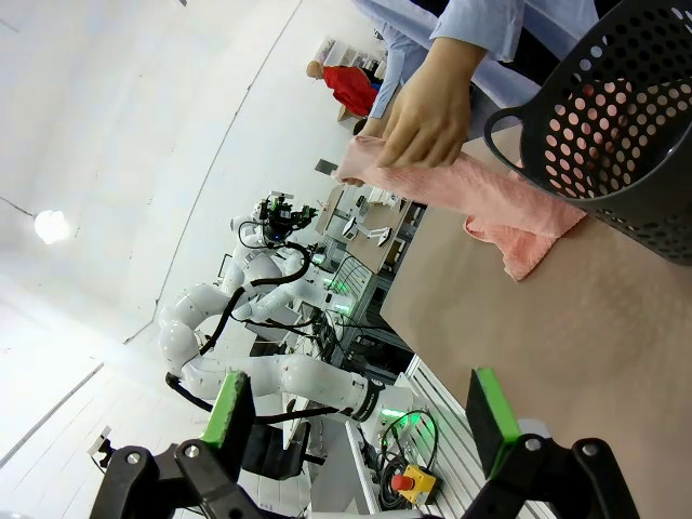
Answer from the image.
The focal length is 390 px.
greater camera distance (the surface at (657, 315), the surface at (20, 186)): The surface at (20, 186).
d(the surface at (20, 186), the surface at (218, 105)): 2.93 meters.
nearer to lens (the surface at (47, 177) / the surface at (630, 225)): The surface at (630, 225).
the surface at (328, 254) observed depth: 4.63 meters.
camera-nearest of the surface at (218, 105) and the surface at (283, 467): The surface at (283, 467).
